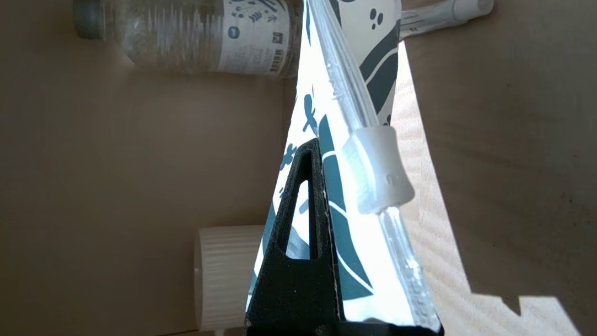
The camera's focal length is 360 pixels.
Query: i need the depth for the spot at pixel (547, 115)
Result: approximately 133 millimetres
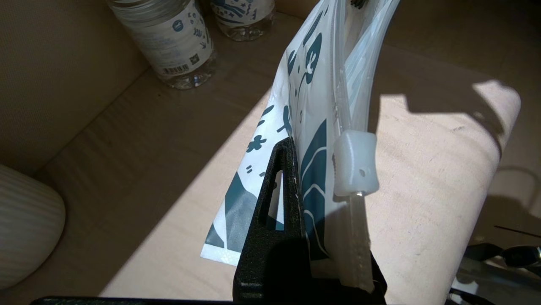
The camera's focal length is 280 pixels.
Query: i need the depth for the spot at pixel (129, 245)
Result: approximately 224 millimetres
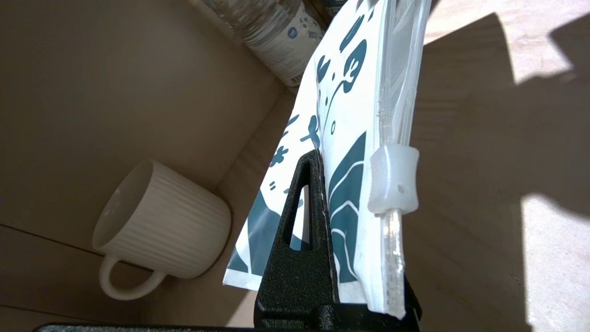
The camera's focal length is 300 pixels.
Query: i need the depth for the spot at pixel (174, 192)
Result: approximately 270 millimetres
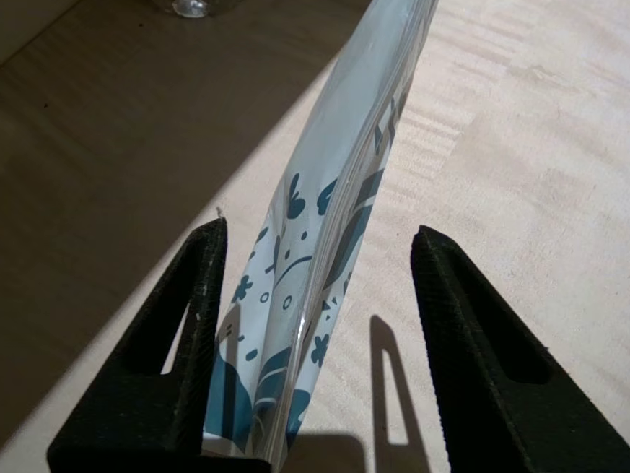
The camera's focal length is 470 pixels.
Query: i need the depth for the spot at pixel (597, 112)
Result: approximately 243 millimetres
